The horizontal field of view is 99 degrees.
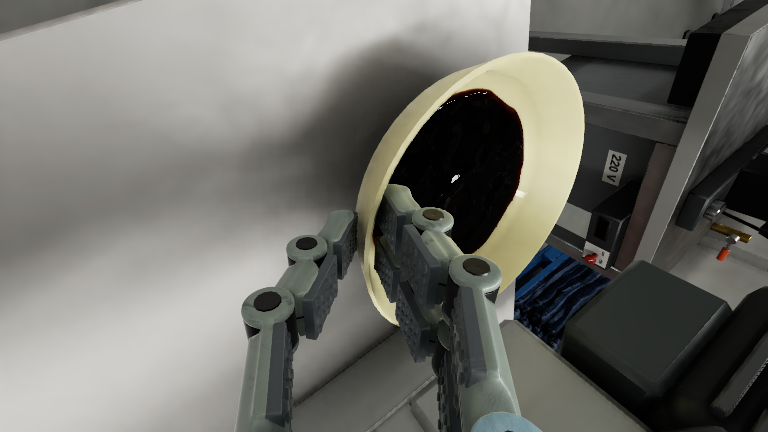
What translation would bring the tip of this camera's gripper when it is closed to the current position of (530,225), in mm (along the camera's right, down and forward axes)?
(106, -3, 78)

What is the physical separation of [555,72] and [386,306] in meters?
0.14

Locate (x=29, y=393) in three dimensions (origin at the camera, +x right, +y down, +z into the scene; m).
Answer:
(-0.146, 0.073, 0.136)

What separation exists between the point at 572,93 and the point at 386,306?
0.14m

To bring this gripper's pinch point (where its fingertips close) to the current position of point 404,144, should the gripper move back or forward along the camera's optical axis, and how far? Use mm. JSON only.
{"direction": "back", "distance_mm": 27}

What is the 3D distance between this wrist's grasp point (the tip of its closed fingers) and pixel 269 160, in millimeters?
55

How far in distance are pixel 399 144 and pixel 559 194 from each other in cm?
14.0

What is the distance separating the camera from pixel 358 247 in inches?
5.81

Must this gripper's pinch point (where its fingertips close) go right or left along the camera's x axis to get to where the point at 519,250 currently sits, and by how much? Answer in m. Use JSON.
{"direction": "right", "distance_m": 0.099}

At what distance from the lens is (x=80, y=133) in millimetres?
108

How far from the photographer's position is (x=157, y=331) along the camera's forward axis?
154 millimetres

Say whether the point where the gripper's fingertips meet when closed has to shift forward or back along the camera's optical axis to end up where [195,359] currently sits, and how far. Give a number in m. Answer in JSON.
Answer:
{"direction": "forward", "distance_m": 0.027}

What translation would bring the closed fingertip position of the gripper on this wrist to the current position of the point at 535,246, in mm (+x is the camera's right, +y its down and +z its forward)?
(108, 11, 75)

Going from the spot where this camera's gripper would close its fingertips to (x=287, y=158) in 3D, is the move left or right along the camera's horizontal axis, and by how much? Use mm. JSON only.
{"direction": "left", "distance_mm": 37}

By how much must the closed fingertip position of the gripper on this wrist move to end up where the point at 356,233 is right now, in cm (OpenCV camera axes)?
(-0.5, -0.2, -0.1)

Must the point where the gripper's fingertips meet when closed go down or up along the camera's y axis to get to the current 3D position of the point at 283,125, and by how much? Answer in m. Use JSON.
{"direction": "up", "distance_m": 0.048}

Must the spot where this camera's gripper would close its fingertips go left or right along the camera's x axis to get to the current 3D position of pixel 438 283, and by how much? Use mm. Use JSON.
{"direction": "right", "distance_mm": 24}

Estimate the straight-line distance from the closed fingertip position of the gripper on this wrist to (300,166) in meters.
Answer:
0.05

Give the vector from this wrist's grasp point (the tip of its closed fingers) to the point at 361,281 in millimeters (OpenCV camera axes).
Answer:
(-7, 34, 71)

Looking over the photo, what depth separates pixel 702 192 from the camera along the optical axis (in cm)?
56.7
